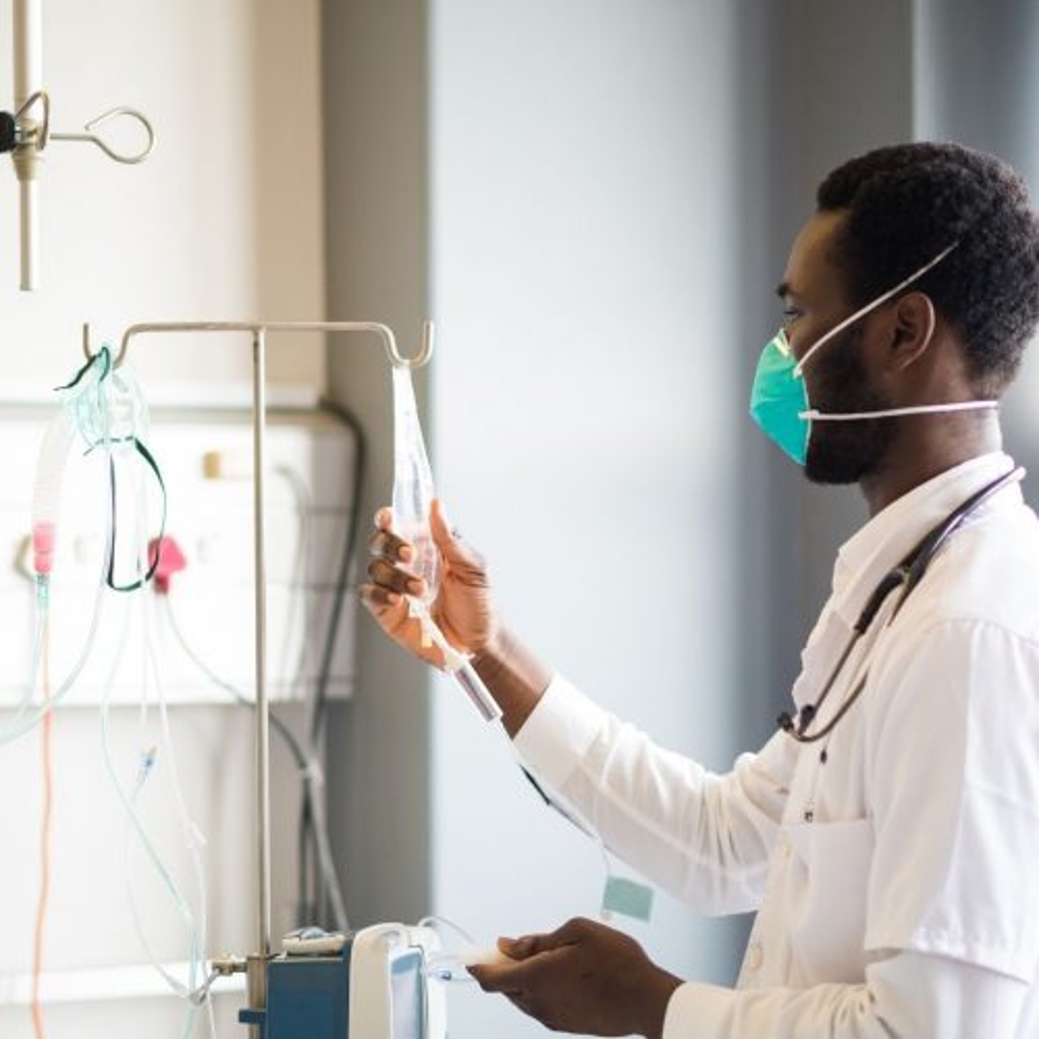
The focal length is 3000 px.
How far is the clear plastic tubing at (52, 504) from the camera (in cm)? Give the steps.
Edges: (61, 407), (36, 576)
Real size ≈ 12.5 cm
Size in pixels = √((61 − 36)² + (576 − 407)²) = 171 px
Distance from the camera = focal length × real size ÷ size in pixels = 3000 × 12.5 ÷ 171 = 219.3 cm
